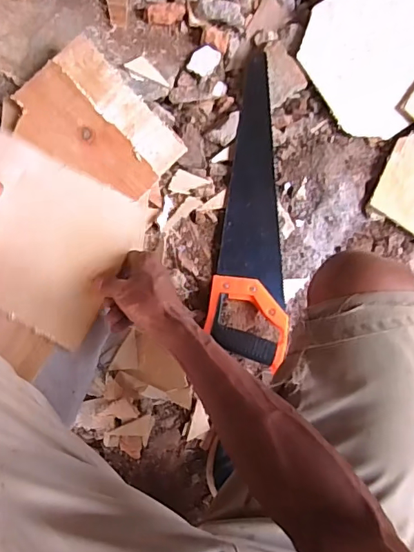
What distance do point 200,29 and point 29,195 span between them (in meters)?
0.383

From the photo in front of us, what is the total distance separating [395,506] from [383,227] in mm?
460

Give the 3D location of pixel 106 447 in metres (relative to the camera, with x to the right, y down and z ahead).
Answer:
(-0.158, 0.269, 0.669)

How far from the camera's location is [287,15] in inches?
31.12

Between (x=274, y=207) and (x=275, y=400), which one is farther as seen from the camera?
(x=274, y=207)

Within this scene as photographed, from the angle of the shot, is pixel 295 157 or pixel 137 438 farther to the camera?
pixel 295 157

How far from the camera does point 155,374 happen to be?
0.668m

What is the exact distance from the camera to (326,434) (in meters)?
0.456

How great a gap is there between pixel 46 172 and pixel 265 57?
388mm

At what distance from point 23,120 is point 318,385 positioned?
19.59 inches

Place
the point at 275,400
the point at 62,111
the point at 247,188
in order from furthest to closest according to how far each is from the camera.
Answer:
the point at 247,188, the point at 62,111, the point at 275,400

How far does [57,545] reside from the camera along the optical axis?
1.274ft

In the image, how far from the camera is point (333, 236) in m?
0.764

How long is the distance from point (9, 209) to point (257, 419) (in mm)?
376

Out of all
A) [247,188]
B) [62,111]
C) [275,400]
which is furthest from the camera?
[247,188]

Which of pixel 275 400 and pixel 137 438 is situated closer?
pixel 275 400

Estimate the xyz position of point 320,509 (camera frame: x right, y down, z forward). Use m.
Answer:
(0.083, 0.181, 0.351)

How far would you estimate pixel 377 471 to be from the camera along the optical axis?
1.439ft

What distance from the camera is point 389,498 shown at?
1.434ft

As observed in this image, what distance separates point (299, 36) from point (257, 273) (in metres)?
0.354

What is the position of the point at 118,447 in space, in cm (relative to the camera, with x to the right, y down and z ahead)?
(-13.9, 26.8, 66.8)

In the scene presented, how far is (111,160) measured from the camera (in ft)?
2.120

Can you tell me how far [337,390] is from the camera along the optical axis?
46.3 cm
